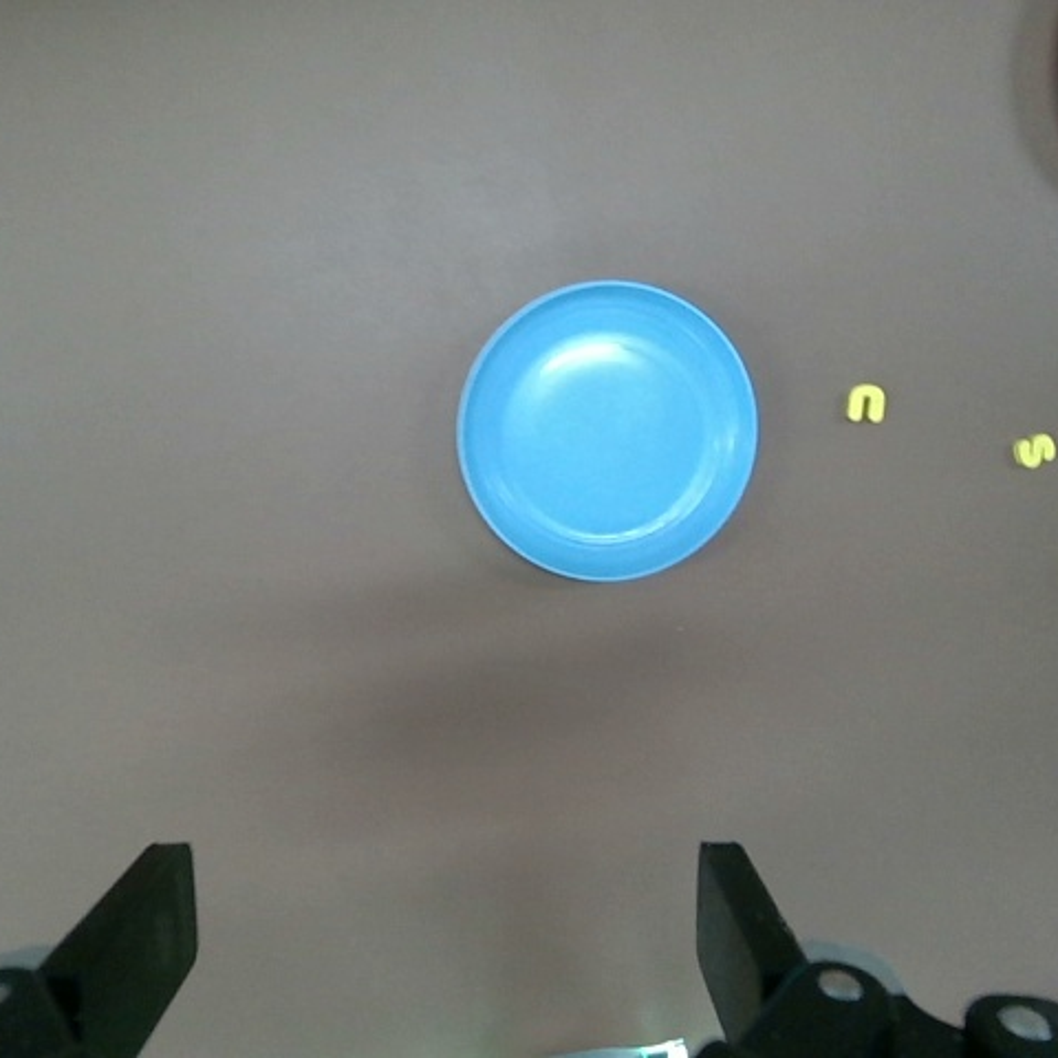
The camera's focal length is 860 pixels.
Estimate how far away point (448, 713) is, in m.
0.62
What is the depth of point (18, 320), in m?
0.57
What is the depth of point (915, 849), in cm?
65.1
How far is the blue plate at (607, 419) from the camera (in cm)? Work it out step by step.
Physical size ≈ 19.8 cm
Edges: (500, 537), (713, 324)
Size in pixels = √((713 − 500)² + (537 − 324)²) = 301 px
Distance from the camera = focal length × physical size / size in pixels = 860 × 19.8 / 301 = 56.6 cm
